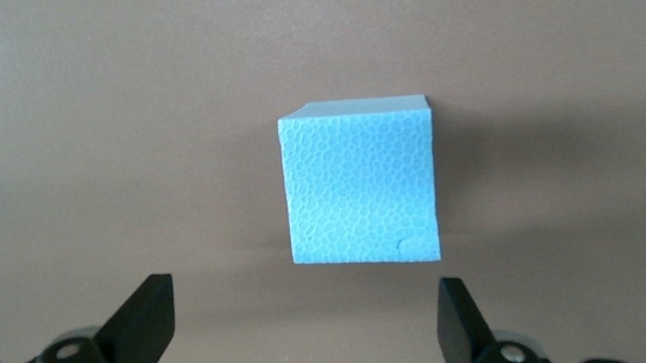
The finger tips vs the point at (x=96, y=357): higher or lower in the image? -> higher
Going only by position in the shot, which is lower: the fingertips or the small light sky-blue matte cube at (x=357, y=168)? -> the fingertips
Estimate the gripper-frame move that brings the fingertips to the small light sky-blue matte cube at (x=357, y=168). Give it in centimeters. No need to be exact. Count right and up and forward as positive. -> [2, 4, 1]
